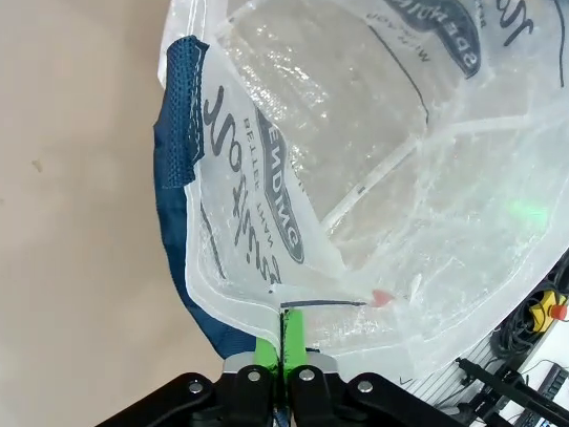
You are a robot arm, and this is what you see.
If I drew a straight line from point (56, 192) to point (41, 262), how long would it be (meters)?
0.074 m or so.
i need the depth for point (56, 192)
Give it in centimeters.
Around 32.3 cm.
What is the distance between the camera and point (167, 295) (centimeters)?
I'd say 37.5 cm.
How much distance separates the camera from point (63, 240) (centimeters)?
About 33.2 cm from the camera.
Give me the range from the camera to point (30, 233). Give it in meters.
I'd say 0.320 m.
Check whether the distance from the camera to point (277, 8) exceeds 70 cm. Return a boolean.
false
